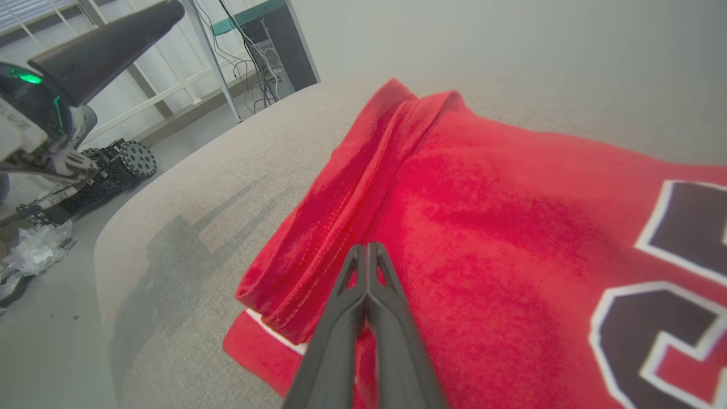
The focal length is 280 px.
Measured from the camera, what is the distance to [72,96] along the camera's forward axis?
0.410ft

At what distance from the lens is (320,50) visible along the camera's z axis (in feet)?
2.758

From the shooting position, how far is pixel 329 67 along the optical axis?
849 millimetres

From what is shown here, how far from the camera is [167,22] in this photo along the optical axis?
146mm

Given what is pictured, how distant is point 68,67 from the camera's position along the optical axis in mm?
120

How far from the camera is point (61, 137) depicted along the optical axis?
128 millimetres

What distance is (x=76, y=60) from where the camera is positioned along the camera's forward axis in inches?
4.80

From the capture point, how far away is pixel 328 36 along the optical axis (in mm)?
787

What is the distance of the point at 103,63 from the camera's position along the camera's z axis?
12.9 centimetres
